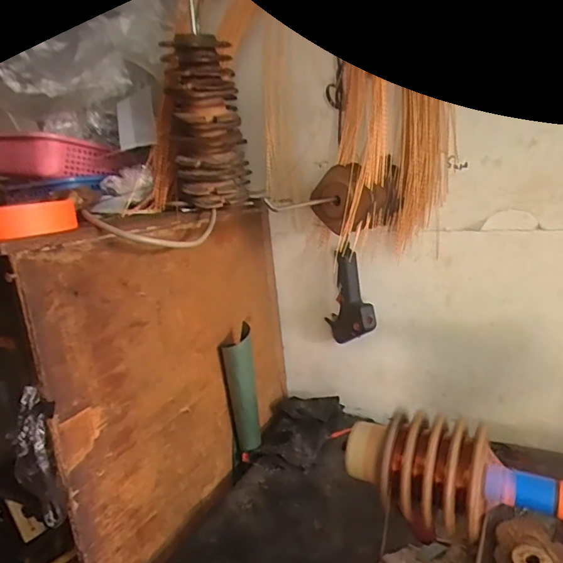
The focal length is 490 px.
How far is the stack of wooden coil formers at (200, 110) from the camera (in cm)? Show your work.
Opposite edges: (193, 33), (218, 209)
True span ≈ 19.2 cm
Span in pixels = √((218 − 193)² + (209 − 33)²) = 178 px
Depth = focal length × true span / span in pixels = 490 × 19.2 / 178 = 52.9 cm
